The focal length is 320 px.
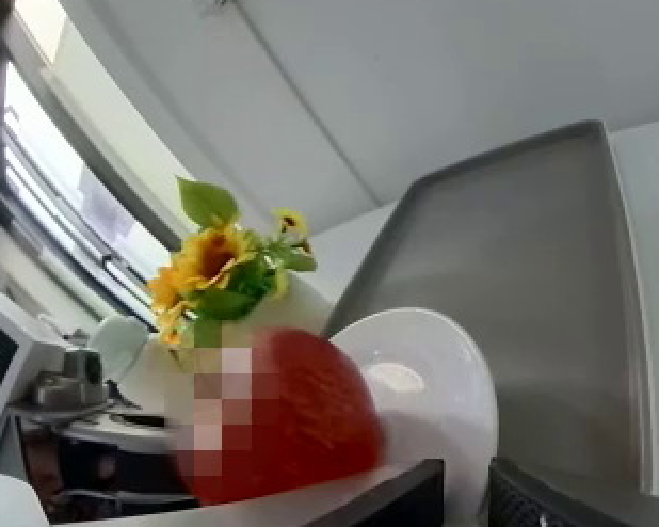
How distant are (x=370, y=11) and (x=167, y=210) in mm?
1477

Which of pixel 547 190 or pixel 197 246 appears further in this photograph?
pixel 197 246

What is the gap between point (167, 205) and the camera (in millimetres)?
1629

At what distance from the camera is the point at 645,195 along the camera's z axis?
0.18 meters

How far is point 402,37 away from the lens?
44.7 cm

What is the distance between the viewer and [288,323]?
0.35 m

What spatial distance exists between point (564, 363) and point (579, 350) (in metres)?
0.01

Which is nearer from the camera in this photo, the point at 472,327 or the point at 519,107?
the point at 472,327

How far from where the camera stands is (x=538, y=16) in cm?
32.8

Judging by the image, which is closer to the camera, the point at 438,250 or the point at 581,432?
the point at 581,432

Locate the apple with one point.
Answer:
(280, 417)

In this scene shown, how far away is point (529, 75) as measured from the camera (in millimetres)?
384

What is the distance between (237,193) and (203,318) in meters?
0.57

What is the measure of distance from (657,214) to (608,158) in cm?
7.0

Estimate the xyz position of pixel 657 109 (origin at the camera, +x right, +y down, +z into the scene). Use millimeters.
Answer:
(451, -259, 295)

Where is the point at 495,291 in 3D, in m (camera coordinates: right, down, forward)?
(0.118, 0.019, 0.211)

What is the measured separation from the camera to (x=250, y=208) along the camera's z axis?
845 mm

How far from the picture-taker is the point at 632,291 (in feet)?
0.39
